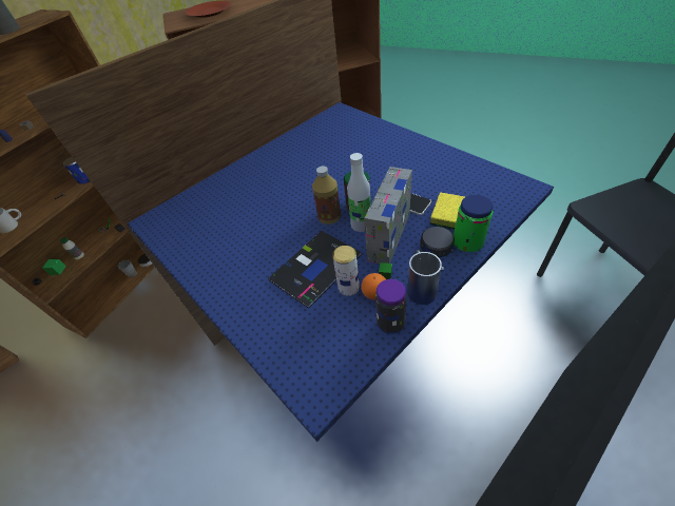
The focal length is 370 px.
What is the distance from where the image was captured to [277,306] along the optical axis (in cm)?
90.8

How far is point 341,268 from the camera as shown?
82.3 cm

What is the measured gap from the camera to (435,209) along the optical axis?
3.398 feet

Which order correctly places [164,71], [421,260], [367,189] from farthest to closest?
1. [164,71]
2. [367,189]
3. [421,260]

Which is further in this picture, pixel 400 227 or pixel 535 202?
pixel 535 202

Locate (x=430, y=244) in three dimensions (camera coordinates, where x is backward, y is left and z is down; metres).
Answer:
(-0.943, -0.239, -0.023)

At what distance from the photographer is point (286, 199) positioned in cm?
117.6

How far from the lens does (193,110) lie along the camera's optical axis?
114.9cm

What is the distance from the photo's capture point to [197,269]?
101.7 centimetres

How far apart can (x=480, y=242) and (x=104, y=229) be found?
6.216 ft

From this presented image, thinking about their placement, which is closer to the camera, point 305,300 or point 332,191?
point 305,300

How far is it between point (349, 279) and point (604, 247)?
66.60 inches

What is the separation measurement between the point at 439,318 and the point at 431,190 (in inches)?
32.67

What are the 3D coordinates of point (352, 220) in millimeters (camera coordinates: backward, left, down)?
(-1029, -43, -90)

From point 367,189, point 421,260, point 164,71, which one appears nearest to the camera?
point 421,260

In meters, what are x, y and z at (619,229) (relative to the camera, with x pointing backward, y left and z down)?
(-1.418, -1.087, -0.091)

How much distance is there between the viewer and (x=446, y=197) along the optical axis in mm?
1063

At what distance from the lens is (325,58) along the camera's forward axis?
55.28 inches

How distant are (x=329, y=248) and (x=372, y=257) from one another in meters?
0.126

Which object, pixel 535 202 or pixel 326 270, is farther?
pixel 535 202

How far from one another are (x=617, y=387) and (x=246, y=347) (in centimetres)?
68.1

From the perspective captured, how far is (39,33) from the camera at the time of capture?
1.540 metres

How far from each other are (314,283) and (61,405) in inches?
60.35
